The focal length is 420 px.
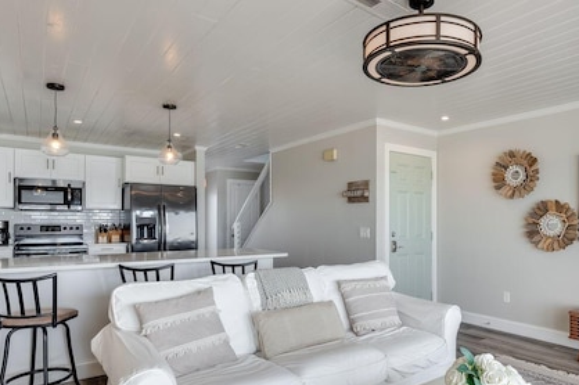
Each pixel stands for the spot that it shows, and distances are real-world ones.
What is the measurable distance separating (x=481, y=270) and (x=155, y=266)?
3519mm

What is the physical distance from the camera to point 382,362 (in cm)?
239

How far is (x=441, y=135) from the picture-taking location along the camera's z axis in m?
5.23

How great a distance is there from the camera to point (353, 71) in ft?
10.9

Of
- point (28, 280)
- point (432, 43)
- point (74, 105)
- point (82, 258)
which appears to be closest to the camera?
point (432, 43)

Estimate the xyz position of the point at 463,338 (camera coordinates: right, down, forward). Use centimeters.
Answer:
(183, 154, 413)

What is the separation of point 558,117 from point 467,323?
253 cm

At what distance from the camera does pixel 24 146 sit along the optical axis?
6.38m

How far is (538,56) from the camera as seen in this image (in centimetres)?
287

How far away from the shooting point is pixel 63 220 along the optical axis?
6.52 metres

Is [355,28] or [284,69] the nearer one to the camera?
[355,28]

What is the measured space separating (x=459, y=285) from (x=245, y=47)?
3724 mm

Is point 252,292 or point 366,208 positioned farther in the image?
point 366,208

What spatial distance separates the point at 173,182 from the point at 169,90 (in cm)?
280

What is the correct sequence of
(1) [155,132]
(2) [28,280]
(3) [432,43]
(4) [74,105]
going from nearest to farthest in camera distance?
(3) [432,43] < (2) [28,280] < (4) [74,105] < (1) [155,132]

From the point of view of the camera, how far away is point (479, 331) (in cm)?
437

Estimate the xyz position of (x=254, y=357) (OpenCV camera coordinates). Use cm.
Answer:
(-20, 97, 245)

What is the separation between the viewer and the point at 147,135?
19.7 feet

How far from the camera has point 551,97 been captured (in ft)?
12.4

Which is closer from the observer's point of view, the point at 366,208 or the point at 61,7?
the point at 61,7

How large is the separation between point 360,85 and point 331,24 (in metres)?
1.12

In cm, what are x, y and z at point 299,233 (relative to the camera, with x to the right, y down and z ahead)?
(17, 59, 598)

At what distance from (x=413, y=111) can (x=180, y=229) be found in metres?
3.74
